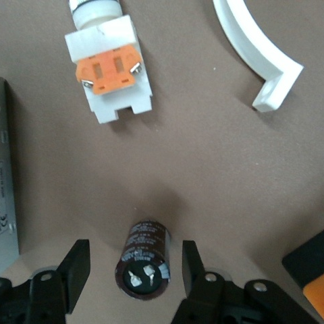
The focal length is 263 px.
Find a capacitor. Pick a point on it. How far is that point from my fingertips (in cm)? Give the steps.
Where the fingertips would meet: pixel (134, 263), depth ~ 16.4 cm
Capacitor: pixel (144, 260), depth ~ 13.0 cm
Forward = object depth - fingertip depth = 13.0 - 16.4 = -3.4 cm
Right of the fingertips ~ 0.7 cm
Down from the fingertips ~ -1.5 cm
Straight-line distance = sqrt(forward**2 + right**2 + down**2) = sqrt((-3.4)**2 + 0.7**2 + (-1.5)**2) = 3.8 cm
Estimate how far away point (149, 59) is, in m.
0.16
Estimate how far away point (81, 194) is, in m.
0.18
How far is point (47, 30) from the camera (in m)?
0.16
